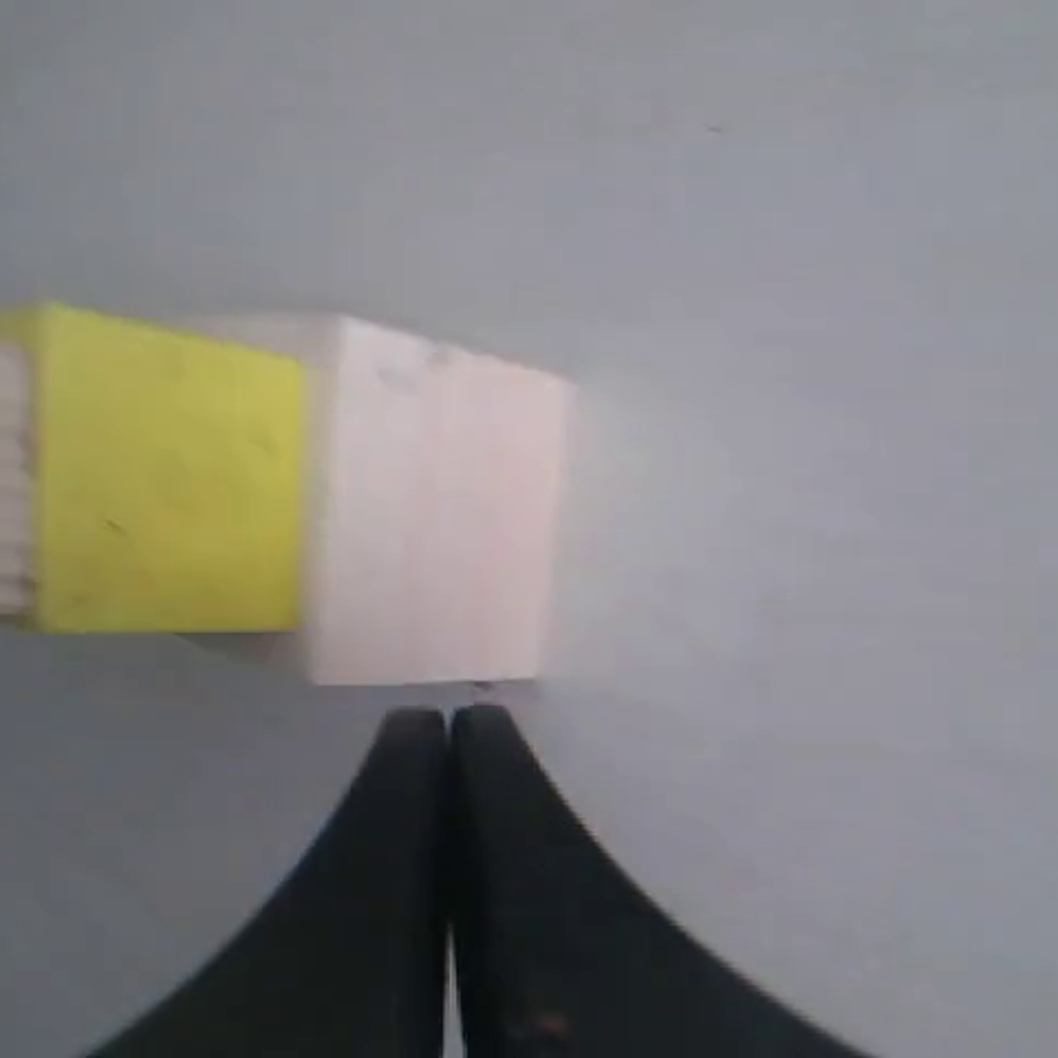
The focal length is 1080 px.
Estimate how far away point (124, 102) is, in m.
0.481
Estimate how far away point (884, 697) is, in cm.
23.3
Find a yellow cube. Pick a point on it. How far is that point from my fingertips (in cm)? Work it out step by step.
Where the fingertips would meet: pixel (449, 788), depth ≈ 12.0 cm
Yellow cube: pixel (166, 472), depth ≈ 22.3 cm
Forward = object depth - fingertip depth = 22.3 - 12.0 = 10.3 cm
Right of the fingertips ≈ -5.7 cm
Down from the fingertips ≈ -3.6 cm
Distance = √(forward² + right² + down²) = √(10.3² + (-5.7)² + (-3.6)²) = 12.3 cm
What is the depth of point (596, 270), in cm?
29.8
